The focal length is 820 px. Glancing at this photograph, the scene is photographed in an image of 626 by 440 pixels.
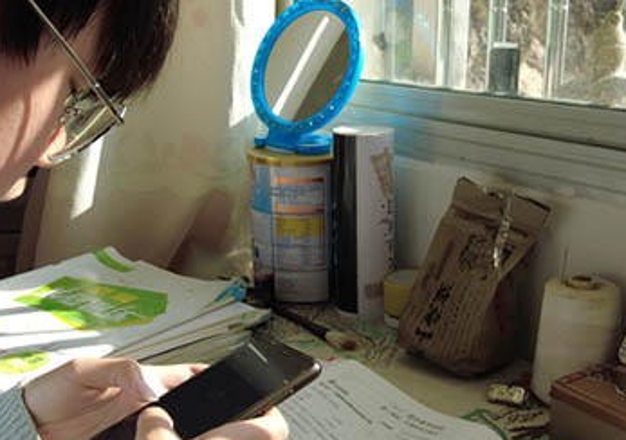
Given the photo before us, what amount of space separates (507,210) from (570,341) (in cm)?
15

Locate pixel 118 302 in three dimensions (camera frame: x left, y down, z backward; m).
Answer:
(0.22, 0.09, -0.93)

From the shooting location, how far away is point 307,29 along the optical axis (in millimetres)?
1060

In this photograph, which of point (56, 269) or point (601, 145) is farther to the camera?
point (56, 269)

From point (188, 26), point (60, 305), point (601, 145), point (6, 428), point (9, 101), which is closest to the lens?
point (9, 101)

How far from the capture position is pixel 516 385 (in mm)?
780

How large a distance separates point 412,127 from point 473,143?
109 mm

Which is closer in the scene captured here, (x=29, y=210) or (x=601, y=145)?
(x=601, y=145)

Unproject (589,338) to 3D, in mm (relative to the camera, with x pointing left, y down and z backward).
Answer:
(-242, 103, -721)

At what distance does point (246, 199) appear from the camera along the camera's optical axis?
1169 mm

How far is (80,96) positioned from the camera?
20.3 inches

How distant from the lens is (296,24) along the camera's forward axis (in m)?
1.07

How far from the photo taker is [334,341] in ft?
2.89

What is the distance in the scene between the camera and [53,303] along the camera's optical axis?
93 centimetres

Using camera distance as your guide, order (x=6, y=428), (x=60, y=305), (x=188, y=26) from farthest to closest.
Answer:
(x=188, y=26), (x=60, y=305), (x=6, y=428)

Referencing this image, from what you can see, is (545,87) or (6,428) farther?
(545,87)

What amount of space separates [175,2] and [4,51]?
0.12m

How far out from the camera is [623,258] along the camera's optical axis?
77 centimetres

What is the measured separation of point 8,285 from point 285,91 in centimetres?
42

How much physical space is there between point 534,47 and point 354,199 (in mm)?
262

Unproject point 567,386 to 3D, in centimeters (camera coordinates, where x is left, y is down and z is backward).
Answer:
(-20, 13, -66)

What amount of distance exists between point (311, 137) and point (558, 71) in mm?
308

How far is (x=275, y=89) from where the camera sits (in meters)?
1.09
